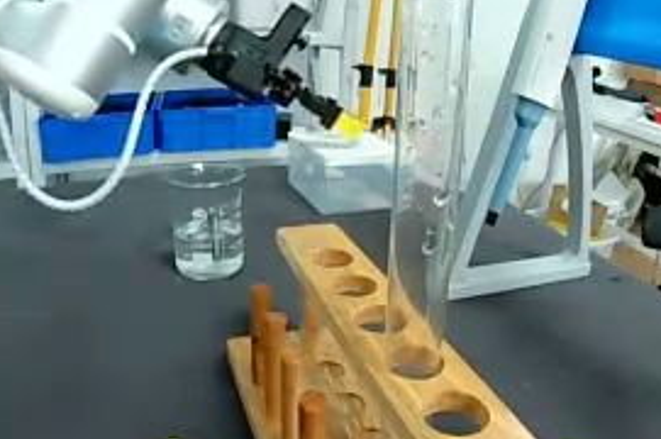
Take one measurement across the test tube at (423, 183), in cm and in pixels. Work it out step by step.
Real size ≈ 1.9 cm
Edges: (397, 182), (460, 185)
Size in the image = √((460 − 397)² + (185 − 182)²) = 63 px
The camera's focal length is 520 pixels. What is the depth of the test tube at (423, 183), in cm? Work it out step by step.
Depth = focal length × real size ÷ size in the image = 520 × 1.9 ÷ 63 = 15.7 cm
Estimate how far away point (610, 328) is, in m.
0.377
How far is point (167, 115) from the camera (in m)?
1.556
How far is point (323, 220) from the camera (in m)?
0.541
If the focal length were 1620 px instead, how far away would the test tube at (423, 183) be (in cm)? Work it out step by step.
Depth = focal length × real size ÷ size in the image = 1620 × 1.9 ÷ 63 = 48.9 cm
